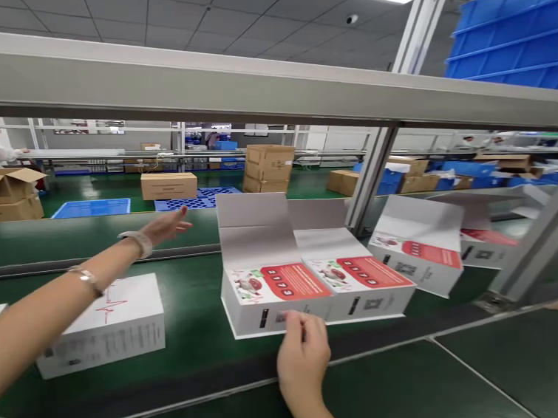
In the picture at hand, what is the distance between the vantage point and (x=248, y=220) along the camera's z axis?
49.0 cm

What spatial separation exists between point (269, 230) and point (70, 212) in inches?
55.26

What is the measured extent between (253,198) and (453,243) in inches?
20.73

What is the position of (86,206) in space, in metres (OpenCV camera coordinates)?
(-1.224, -0.002, 1.213)

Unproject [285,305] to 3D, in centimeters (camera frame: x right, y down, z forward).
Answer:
(0.4, 20.2, 41.8)

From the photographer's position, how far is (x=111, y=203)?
130.1cm

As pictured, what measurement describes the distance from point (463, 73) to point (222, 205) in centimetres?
56.4

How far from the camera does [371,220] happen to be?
2.902 ft

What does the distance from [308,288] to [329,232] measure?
223 millimetres

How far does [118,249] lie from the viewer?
0.877ft

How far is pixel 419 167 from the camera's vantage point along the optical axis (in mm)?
4629

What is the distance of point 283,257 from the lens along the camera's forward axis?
51.8 cm

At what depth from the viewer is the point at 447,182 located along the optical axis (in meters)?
5.762

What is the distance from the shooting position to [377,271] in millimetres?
553

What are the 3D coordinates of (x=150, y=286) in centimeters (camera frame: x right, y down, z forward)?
(-20.6, 17.2, 35.5)

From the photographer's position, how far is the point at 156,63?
0.420ft
